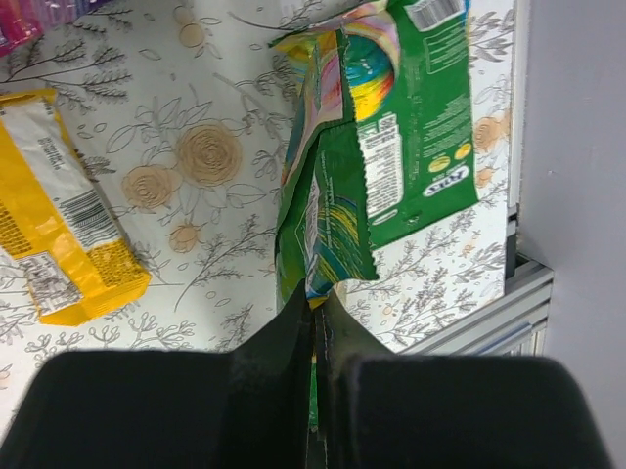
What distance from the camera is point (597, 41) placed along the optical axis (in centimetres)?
29.5

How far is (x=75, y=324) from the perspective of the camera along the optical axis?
0.224 metres

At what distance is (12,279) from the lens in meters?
0.216

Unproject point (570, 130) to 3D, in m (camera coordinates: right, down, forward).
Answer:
(0.230, -0.098, 0.343)

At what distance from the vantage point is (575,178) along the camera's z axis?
1.177ft

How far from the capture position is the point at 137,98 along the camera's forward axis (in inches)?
8.09

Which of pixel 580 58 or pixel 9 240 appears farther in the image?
pixel 580 58

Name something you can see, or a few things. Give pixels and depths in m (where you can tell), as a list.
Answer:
- green packet [328, 225]
- yellow pack [59, 244]: 0.198 m

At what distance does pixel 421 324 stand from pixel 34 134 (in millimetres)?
338

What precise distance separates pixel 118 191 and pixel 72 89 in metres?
0.056

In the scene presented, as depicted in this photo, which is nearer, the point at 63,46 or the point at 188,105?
the point at 63,46

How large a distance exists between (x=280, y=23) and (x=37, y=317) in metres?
0.227

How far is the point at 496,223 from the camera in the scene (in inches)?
14.40

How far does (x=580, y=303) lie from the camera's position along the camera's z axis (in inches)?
16.46

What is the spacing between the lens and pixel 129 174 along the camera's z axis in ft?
0.719

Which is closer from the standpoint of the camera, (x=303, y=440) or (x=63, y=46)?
(x=303, y=440)

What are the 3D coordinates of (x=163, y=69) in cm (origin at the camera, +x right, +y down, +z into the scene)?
(-8.3, -9.2, 20.5)

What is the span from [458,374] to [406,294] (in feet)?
1.084
